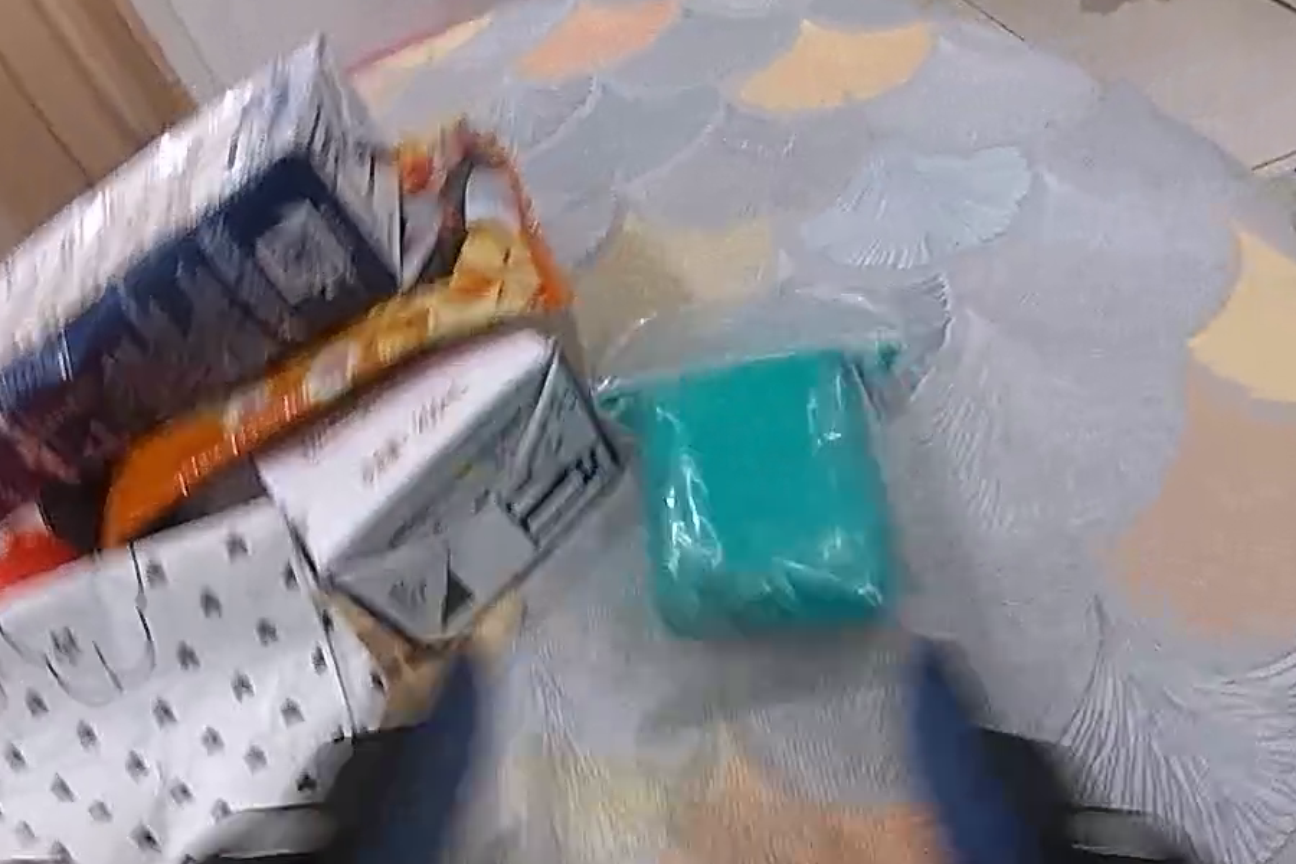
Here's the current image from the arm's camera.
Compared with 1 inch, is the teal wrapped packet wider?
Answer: Yep
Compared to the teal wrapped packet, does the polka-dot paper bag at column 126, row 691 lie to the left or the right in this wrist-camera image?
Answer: Left
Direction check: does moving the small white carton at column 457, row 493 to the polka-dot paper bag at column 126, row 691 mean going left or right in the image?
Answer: Left
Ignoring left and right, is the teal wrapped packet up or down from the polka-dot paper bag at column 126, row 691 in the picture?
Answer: Up
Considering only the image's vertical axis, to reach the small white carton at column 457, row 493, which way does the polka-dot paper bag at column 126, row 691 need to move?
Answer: Up
